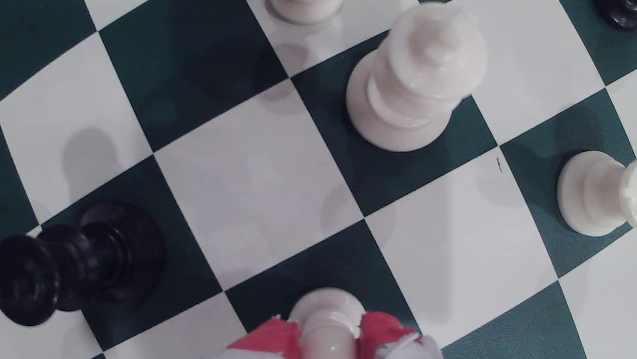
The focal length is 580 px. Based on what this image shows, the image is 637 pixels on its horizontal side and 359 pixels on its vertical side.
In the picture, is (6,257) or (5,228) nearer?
(6,257)

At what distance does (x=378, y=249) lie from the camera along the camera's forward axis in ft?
0.416

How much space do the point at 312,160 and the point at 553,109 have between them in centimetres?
5.9

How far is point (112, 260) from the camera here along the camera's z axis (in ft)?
0.358

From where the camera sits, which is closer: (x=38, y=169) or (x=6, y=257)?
(x=6, y=257)

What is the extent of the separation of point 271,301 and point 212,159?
0.034 m

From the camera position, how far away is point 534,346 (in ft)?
0.413

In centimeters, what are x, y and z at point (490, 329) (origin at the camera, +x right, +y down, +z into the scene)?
(4.1, 3.5, 12.6)

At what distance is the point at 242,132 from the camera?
128 mm

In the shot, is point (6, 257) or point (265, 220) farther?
point (265, 220)

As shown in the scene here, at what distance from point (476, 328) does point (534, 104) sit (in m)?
0.055

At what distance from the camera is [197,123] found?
128 millimetres

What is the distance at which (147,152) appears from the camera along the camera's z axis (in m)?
0.128

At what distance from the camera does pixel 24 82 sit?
0.129m

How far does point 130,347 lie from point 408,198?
0.244ft

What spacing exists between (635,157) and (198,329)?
117 mm

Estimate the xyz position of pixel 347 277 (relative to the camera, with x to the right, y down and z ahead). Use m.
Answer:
(0.006, 0.022, 0.127)

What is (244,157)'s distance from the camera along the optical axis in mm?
128

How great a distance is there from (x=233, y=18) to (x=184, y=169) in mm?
37

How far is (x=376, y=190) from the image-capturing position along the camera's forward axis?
12.7cm

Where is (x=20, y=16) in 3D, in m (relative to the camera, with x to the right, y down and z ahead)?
(-0.080, -0.046, 0.129)
